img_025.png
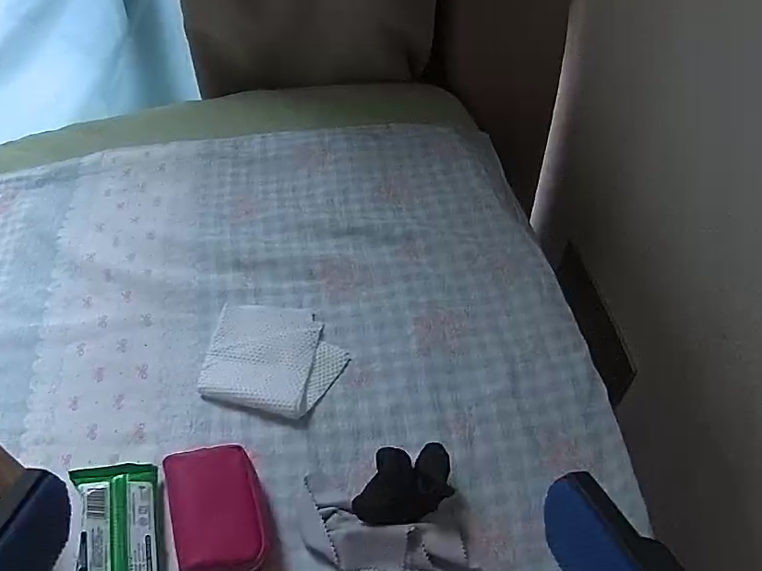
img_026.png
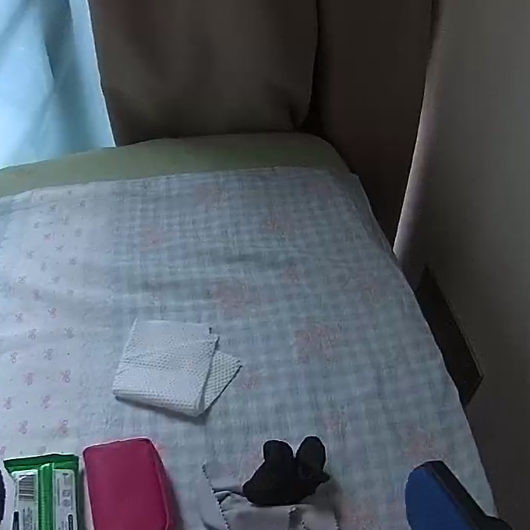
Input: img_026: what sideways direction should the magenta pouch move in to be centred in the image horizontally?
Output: Right.
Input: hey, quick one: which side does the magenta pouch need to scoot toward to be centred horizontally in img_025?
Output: Right.
